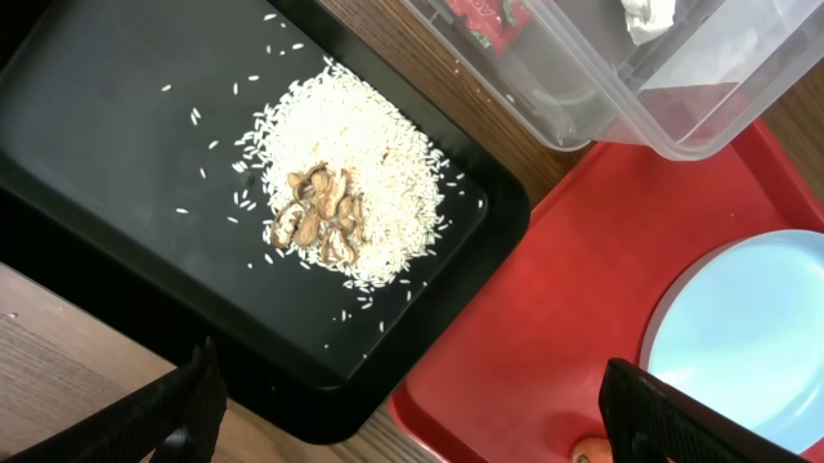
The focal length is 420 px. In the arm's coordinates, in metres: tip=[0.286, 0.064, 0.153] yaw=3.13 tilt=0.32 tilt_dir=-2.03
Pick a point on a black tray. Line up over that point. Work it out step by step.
Black tray: at (116, 116)
Where the gripper would land: (374, 245)
Gap right in the picture ≈ -0.137 m
Gap up in the picture ≈ 0.070 m
Picture right, in the arm's axes = (cos(yaw), sin(yaw)) = (cos(3.13), sin(3.13)) = (-1.000, 0.012)
Picture up, in the arm's axes = (-sin(yaw), cos(yaw)) = (-0.012, -1.000)
Move = gap right * picture right + gap up * picture up = -0.137 * (-1.000, 0.012) + 0.070 * (-0.012, -1.000) = (0.136, -0.072) m
Target = tip + move = (0.286, 0.064) + (0.136, -0.072) = (0.422, -0.008) m
Length of the move = sqrt(0.136^2 + (-0.072)^2) = 0.154 m
Lined up before moving (within 0.02 m)? 0.154 >= 0.02, so no
